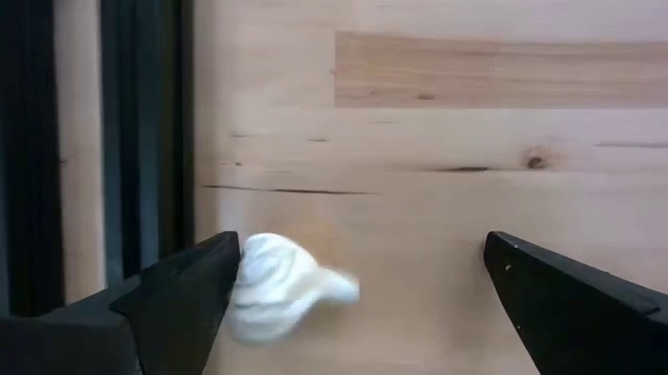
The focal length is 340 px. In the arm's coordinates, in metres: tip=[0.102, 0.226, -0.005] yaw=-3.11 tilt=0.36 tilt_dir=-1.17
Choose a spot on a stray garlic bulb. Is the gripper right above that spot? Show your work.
Stray garlic bulb: at (284, 282)
Spot straight below the gripper: (368, 245)
Offset right in the image ≈ -0.026 m
Offset up in the image ≈ -0.010 m
Image right, in the arm's axes = (cos(yaw), sin(yaw)) = (cos(-3.11), sin(-3.11)) = (-1.000, -0.032)
Image up, in the arm's axes = (-sin(yaw), cos(yaw)) = (0.032, -1.000)
Move = offset right × image right + offset up × image up = -0.026 × (-1.000, -0.032) + (-0.010) × (0.032, -1.000) = (0.026, 0.011) m
Goal = tip + move = (0.102, 0.226) + (0.026, 0.011) = (0.128, 0.237) m
Length of the move = √(0.026² + 0.011²) = 0.028 m
Lined up (within 0.02 m)? 0.028 ≥ 0.02, so no
